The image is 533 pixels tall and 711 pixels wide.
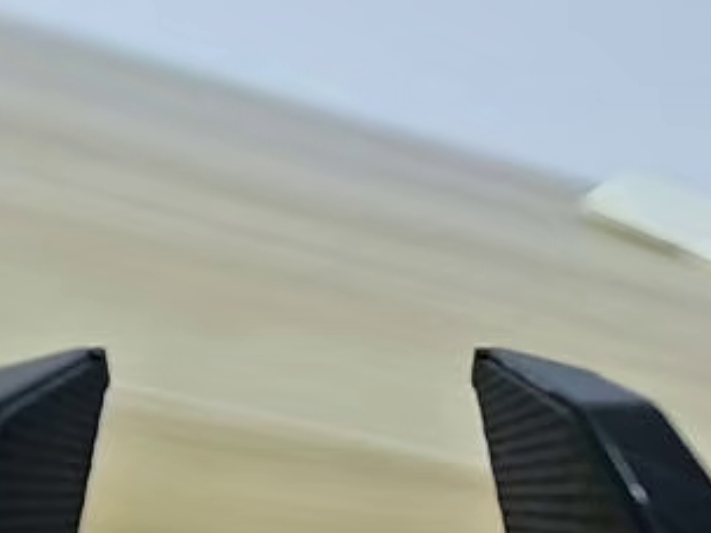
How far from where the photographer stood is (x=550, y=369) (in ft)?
0.294

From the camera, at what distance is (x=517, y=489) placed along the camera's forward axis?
0.091 meters

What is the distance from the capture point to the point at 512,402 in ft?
0.296

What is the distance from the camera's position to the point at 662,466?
70 millimetres

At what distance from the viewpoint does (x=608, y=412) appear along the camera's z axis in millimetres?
76

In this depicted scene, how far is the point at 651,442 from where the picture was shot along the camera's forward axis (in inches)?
2.87

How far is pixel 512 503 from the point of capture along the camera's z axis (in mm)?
92
